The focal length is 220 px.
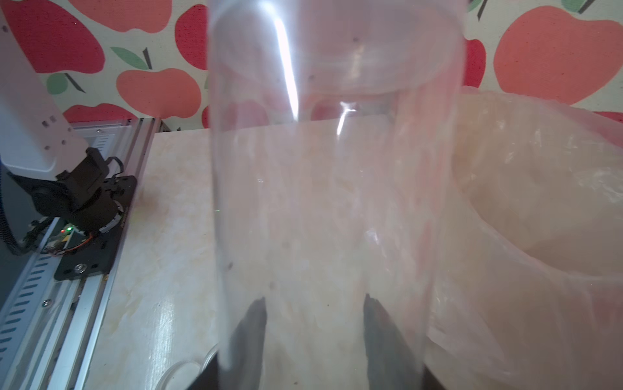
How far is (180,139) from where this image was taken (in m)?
0.567

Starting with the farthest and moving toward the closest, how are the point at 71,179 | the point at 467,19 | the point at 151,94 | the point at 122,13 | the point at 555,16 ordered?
the point at 151,94 > the point at 467,19 > the point at 122,13 > the point at 555,16 > the point at 71,179

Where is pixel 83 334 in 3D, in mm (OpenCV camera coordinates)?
(-318, 189, 302)

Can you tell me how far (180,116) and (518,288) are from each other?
2.446 ft

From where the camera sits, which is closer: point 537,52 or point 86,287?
point 86,287

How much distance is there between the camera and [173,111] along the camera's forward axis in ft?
2.002

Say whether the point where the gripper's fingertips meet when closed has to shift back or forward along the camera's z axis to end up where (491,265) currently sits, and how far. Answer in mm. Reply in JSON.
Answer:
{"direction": "forward", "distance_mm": 48}

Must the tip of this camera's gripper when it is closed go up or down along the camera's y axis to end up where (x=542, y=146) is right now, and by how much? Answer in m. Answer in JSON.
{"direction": "up", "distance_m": 0.095}

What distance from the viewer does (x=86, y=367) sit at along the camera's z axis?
28.2 centimetres

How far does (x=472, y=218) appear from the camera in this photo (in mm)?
157

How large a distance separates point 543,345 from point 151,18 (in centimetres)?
72.0

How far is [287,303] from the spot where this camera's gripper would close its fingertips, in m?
0.212

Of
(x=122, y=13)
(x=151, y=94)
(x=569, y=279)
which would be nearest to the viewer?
(x=569, y=279)

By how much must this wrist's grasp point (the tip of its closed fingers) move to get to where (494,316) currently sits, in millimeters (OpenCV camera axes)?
(115, 25, 43)

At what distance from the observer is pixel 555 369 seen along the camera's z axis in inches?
4.86

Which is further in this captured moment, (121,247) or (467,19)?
(467,19)

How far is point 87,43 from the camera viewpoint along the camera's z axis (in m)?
0.465

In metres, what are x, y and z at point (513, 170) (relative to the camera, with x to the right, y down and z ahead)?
(0.263, -0.021, 0.286)

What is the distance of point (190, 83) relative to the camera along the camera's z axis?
569mm

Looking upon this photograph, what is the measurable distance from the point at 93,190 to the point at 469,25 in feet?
2.620

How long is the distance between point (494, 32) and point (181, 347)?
77.2cm

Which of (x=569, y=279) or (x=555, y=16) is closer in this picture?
(x=569, y=279)

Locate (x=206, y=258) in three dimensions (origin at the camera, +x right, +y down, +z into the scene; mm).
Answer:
(-186, 114, 381)

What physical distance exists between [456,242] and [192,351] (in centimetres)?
35.0

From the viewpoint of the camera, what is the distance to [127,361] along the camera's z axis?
0.288m

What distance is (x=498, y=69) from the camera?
0.456 meters

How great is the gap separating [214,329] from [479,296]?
1.083 ft
